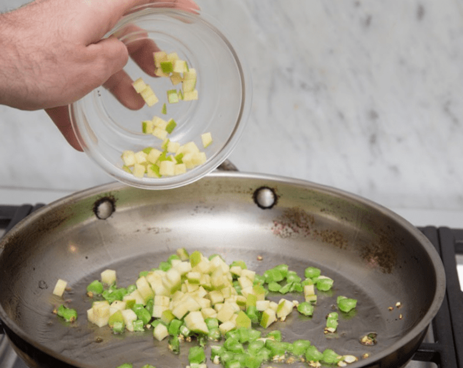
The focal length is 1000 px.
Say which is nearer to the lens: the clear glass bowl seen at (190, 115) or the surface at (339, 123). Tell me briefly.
The clear glass bowl seen at (190, 115) is nearer the lens.
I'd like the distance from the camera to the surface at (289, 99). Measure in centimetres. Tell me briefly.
It's 81.3 centimetres away.
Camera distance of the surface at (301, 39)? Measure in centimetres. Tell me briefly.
The surface at (301, 39) sits about 79.2 centimetres away.
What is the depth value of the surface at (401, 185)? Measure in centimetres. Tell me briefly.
82.9 centimetres from the camera.
